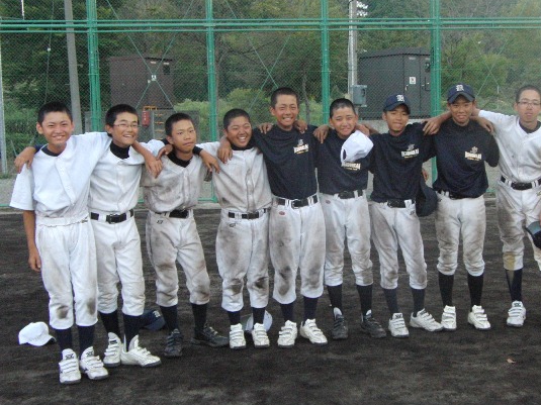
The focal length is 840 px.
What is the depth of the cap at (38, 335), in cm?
555.6
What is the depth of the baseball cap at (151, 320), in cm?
589.4
